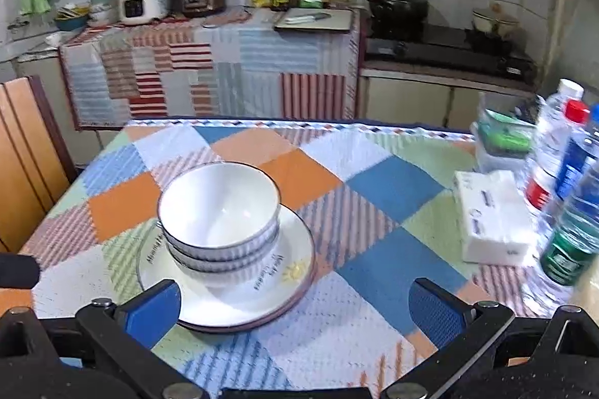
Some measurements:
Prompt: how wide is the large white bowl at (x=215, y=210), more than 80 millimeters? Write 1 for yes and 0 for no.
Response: 1

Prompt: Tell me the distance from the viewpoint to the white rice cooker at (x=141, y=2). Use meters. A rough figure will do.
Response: roughly 1.45 meters

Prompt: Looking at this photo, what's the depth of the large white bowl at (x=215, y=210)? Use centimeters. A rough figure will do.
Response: roughly 37 centimeters

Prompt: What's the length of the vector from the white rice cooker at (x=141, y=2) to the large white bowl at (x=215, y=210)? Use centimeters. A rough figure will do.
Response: roughly 152 centimeters

